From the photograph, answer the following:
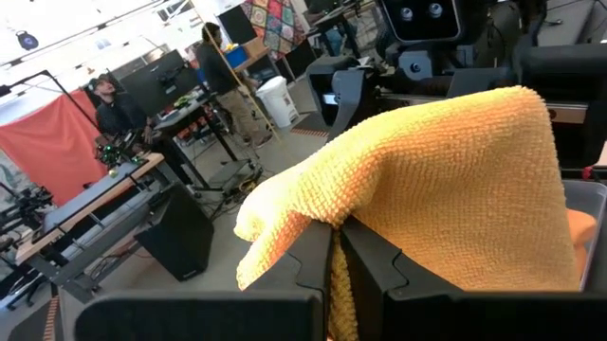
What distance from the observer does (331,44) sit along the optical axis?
4888 mm

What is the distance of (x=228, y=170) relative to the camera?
145.77 inches

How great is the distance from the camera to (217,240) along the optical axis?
2.831m

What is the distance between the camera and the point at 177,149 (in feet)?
10.978

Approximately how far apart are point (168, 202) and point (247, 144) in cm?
177.4

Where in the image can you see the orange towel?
(334, 270)

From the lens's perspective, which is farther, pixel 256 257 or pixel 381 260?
pixel 256 257

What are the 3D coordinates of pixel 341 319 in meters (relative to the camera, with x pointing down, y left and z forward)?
(0.040, -0.010, 0.083)

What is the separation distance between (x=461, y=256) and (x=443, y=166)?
0.127 ft

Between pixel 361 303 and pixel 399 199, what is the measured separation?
0.047 m

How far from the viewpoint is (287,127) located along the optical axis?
4.355 meters

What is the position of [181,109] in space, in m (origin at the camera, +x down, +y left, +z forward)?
(-0.692, 1.345, 3.307)

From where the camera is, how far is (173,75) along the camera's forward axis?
123.22 inches

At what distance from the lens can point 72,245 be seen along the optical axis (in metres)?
2.767

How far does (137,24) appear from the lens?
4.835m

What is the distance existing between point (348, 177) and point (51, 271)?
3.213 m

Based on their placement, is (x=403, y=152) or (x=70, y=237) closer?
(x=403, y=152)

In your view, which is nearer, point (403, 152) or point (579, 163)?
point (403, 152)
